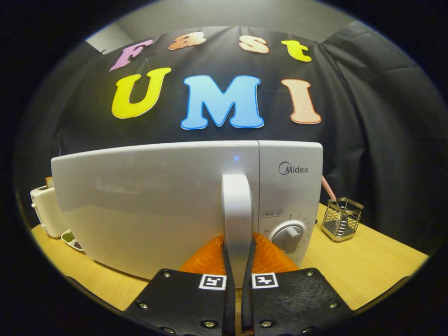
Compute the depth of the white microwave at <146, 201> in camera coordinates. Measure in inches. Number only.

5.2

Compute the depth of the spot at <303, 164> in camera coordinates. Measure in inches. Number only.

5.4

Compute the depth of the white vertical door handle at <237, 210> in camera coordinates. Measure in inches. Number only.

4.2

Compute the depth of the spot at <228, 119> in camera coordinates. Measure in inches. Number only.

23.6

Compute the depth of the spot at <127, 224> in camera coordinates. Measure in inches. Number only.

5.3

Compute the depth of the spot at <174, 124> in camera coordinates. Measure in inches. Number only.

23.4

